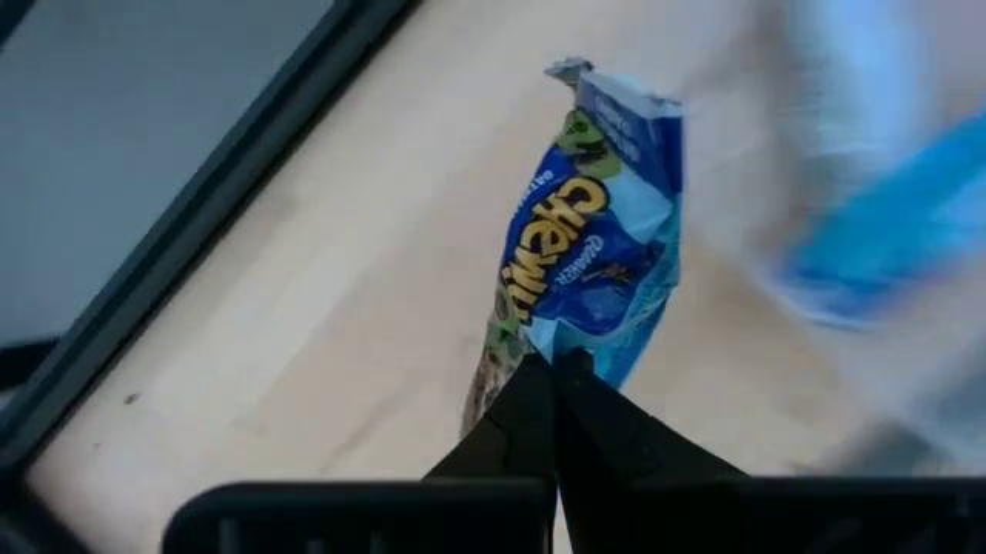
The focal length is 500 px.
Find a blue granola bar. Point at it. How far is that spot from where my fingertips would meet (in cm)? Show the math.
Where the fingertips would meet: pixel (543, 368), depth: about 11.0 cm
Blue granola bar: pixel (593, 248), depth: about 10.1 cm
Forward = object depth - fingertip depth = 10.1 - 11.0 = -0.9 cm
Right of the fingertips: about 0.9 cm
Down from the fingertips: about -2.6 cm
Total distance = sqrt(forward^2 + right^2 + down^2) = sqrt((-0.9)^2 + 0.9^2 + (-2.6)^2) = 2.9 cm
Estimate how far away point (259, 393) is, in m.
0.252
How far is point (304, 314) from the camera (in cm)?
24.4
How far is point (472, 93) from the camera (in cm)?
21.9
